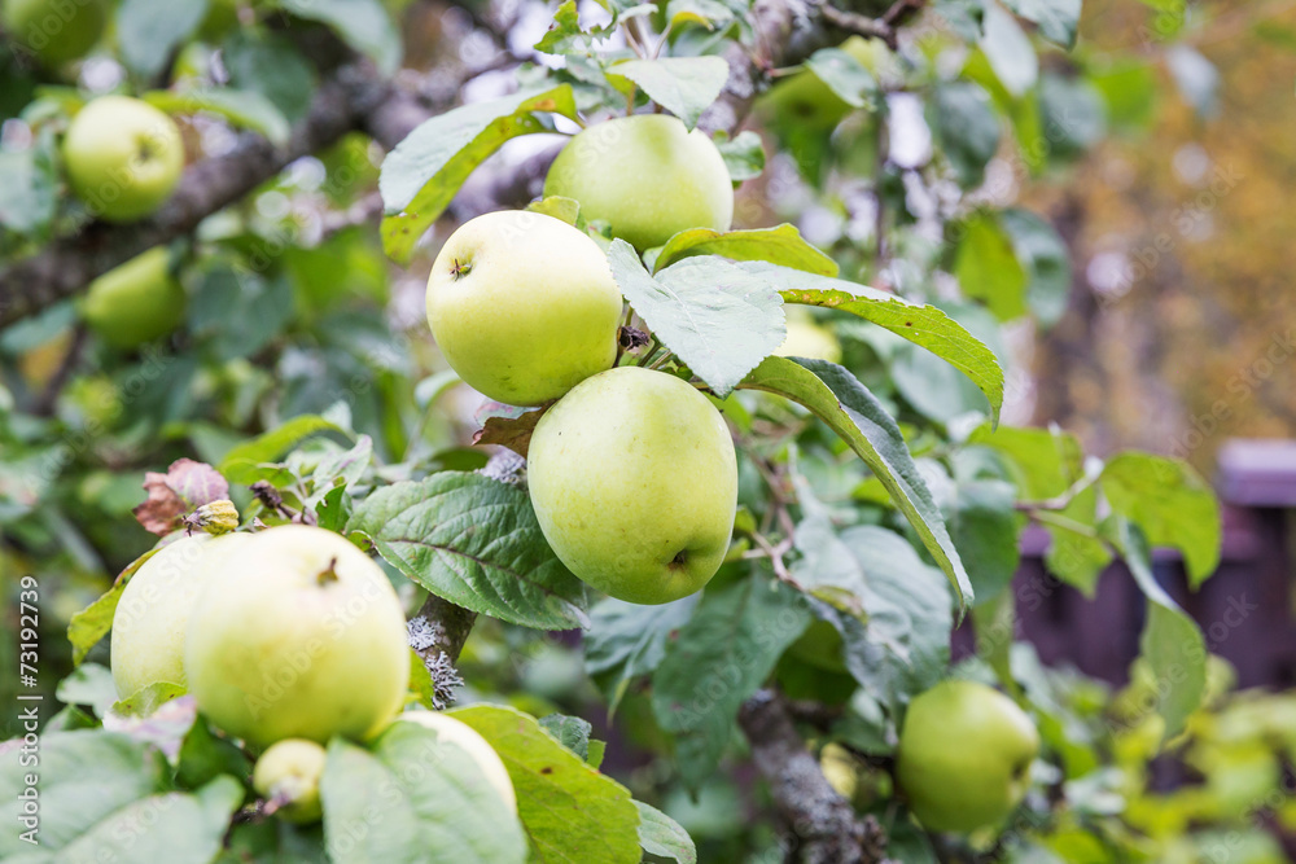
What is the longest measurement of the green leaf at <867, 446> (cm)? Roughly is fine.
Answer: roughly 9 cm
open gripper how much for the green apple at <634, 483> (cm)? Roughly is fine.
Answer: roughly 7 cm
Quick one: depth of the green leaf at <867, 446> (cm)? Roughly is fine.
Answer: roughly 38 cm
